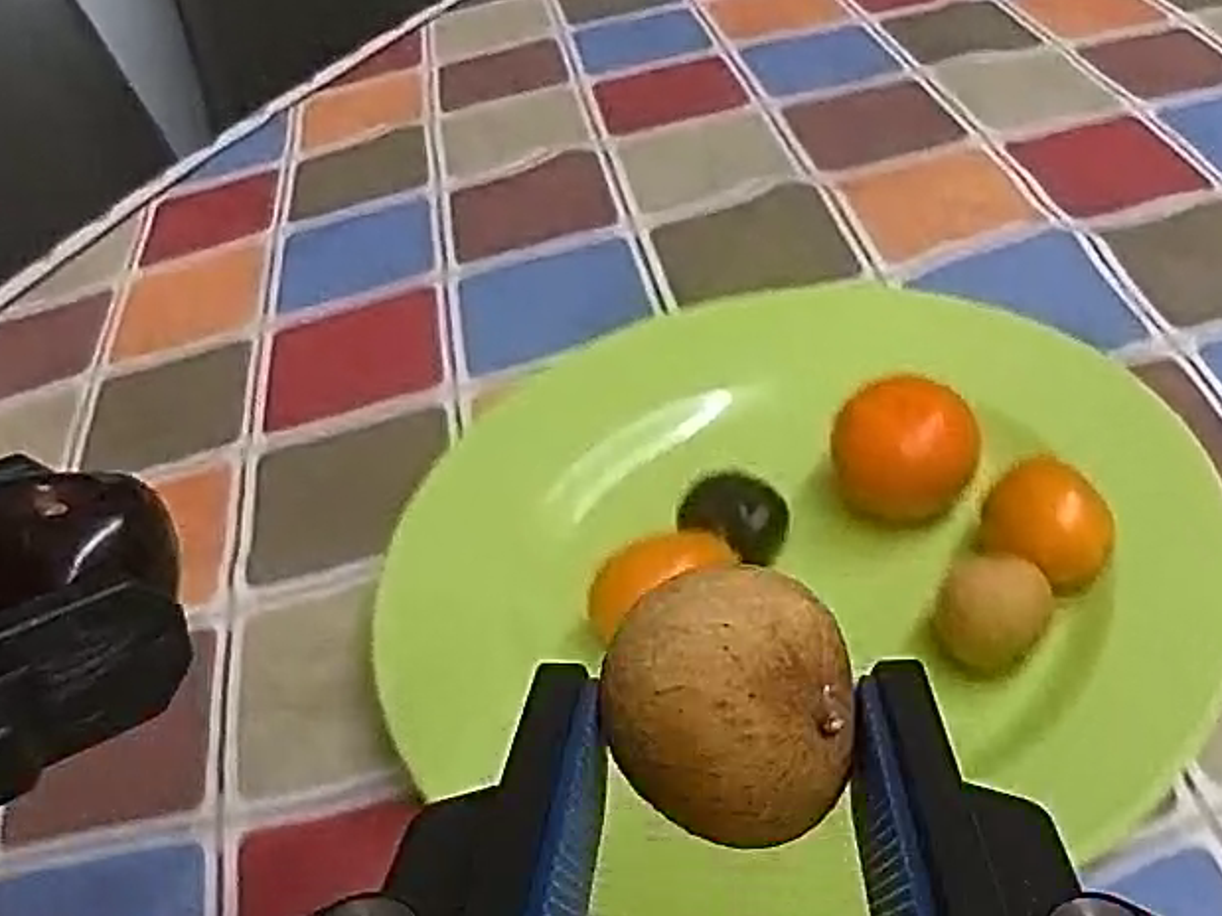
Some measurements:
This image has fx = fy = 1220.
Which way should the orange at (901,439) slide to get closer to the centre of the photo, right or left?
Left.
If this photo were printed across a two-page spread, which page would the orange at (901,439) be on, left or right?
Right.
Which fits the blank to make this true, closer to or farther from: 'the brown fruit at (725,680) is ___ the camera than the orange at (901,439)'?
Closer to.
